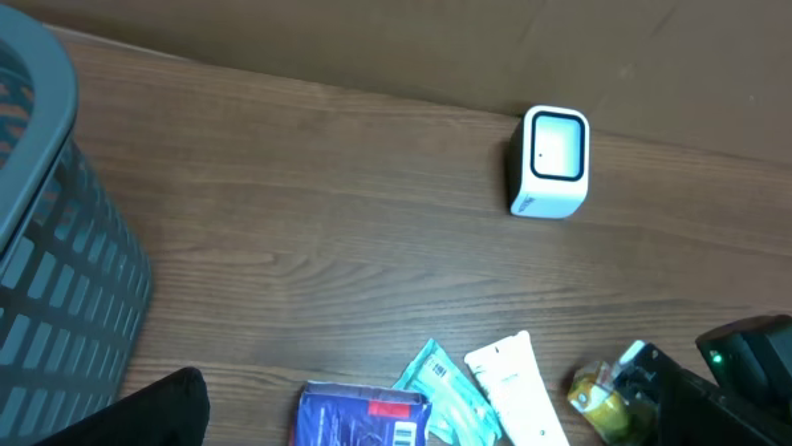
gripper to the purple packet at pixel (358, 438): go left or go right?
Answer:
left
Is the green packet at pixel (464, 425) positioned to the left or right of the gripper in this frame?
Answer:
right
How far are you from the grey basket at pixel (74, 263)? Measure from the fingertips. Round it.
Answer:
29 cm
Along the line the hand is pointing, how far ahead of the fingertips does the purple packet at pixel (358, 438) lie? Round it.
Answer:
19 cm
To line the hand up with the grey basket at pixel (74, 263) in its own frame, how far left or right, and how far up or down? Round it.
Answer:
23 cm left; 6 cm down
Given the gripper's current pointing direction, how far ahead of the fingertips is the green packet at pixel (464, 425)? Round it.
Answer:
24 cm
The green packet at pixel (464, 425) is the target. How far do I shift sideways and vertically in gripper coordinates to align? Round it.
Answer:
4 cm right; 29 cm down
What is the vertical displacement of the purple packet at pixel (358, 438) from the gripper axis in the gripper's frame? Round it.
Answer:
25 cm down
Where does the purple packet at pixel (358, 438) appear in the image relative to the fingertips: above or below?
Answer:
below
